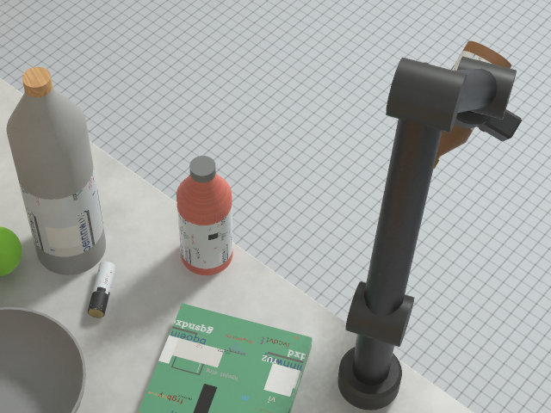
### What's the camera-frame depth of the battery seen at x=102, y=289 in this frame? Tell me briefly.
Its depth is about 1.44m.

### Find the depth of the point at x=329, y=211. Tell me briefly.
Close to 2.64m.

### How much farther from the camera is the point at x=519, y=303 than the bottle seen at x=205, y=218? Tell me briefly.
1.11m behind.

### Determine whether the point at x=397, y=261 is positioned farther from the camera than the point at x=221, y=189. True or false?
false

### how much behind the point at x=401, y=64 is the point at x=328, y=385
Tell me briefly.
About 0.33m.

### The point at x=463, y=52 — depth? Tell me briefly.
It's 1.52m away.

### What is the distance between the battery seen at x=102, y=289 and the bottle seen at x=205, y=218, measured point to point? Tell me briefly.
I'd say 0.16m.

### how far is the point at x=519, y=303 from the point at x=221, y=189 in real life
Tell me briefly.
About 1.27m, straight-line.

